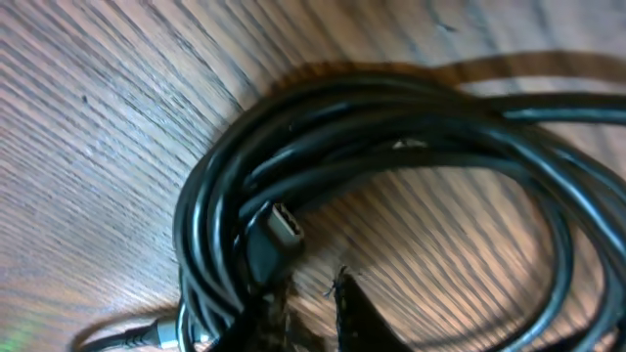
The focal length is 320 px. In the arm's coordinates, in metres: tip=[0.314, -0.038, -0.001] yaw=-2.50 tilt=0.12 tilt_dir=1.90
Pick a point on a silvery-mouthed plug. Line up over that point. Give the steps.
Silvery-mouthed plug: pixel (285, 226)
Spot straight below the gripper: (312, 268)
Gap right in the image ≈ -0.006 m
Gap up in the image ≈ 0.027 m
Image right, in the arm's axes = (cos(yaw), sin(yaw)) = (cos(-2.50), sin(-2.50)) = (-0.801, -0.598)
Image up, in the arm's axes = (-sin(yaw), cos(yaw)) = (0.598, -0.801)
Move = gap right · image right + gap up · image up = -0.006 · (-0.801, -0.598) + 0.027 · (0.598, -0.801) = (0.021, -0.018) m
Goal = tip + move = (0.314, -0.038) + (0.021, -0.018) = (0.335, -0.056) m
Distance to move = √(0.021² + (-0.018)²) = 0.028 m
Lined up before moving (within 0.02 m)? 0.028 ≥ 0.02, so no
